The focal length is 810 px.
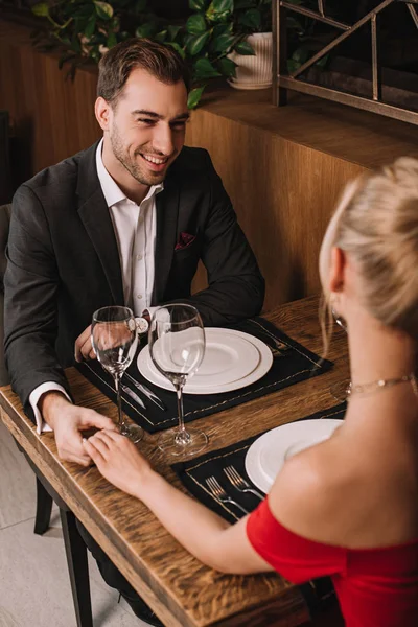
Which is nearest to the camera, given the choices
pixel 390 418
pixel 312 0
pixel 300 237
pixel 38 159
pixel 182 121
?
pixel 390 418

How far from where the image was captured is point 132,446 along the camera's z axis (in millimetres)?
1351

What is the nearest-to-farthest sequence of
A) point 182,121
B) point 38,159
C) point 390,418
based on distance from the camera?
1. point 390,418
2. point 182,121
3. point 38,159

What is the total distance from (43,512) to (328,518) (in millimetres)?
1556

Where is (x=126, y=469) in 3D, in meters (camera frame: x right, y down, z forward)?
(-0.13, 0.25, 1.31)

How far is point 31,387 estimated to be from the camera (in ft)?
5.14

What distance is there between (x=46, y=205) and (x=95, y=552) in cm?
83

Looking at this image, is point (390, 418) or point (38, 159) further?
point (38, 159)

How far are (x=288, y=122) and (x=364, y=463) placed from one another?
5.90 ft

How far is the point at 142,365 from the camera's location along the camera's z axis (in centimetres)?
166

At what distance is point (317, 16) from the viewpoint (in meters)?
2.52

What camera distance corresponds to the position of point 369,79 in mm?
2725

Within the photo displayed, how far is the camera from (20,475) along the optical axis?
2676mm

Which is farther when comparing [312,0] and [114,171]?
[312,0]

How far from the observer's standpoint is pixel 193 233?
88.6 inches

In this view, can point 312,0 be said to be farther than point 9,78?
No

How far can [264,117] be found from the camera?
8.73ft

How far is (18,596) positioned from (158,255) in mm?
1004

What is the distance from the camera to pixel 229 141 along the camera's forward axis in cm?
271

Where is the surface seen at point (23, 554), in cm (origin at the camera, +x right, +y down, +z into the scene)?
(-54, 70, 235)

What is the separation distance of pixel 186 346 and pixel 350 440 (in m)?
0.43

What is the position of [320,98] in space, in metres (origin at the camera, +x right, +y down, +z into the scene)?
(0.40, -0.77, 2.89)

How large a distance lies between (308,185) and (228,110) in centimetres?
53
